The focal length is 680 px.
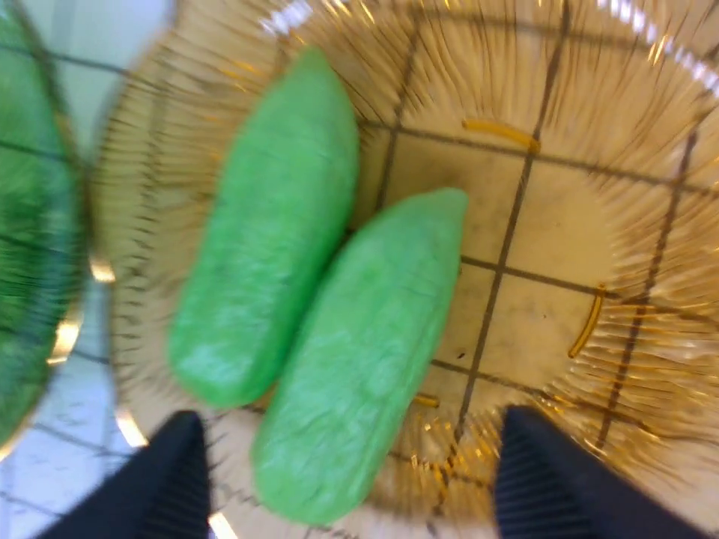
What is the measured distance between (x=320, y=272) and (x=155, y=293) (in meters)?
0.081

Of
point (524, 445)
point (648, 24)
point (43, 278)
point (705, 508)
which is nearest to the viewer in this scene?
point (524, 445)

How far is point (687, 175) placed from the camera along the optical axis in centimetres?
22.9

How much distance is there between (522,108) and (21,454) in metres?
0.260

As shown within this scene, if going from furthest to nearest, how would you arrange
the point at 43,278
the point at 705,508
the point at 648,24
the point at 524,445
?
the point at 43,278 > the point at 705,508 > the point at 648,24 > the point at 524,445

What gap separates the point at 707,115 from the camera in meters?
0.223

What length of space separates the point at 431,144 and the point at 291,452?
11.9 cm

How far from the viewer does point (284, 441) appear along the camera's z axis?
226 millimetres

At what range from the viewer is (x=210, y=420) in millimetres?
282

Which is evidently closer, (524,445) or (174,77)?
(524,445)

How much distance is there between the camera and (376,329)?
214 millimetres

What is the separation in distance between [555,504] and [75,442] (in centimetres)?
25.9

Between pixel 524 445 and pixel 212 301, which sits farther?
pixel 212 301

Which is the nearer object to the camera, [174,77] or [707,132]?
[707,132]

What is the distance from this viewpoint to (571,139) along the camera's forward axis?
0.237 metres

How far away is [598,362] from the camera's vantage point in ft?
0.803

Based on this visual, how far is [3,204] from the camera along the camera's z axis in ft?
0.954

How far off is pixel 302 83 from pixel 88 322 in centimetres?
14.3

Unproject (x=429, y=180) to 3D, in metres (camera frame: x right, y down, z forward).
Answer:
(0.025, -0.032, 0.250)

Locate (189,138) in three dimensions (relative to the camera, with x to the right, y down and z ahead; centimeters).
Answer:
(-6.4, -5.0, 25.5)

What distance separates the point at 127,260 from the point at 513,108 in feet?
0.525

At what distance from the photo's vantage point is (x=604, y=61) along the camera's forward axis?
0.228 meters

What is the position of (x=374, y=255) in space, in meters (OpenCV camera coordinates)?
(0.005, -0.004, 0.217)
